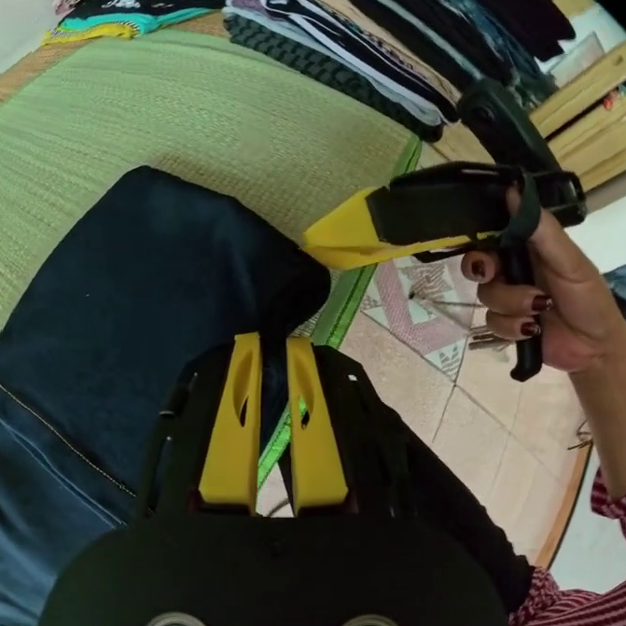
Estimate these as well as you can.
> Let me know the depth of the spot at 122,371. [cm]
15.1
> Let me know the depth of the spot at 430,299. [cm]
104.2
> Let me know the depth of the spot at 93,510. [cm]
11.7
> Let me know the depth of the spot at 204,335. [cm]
17.3
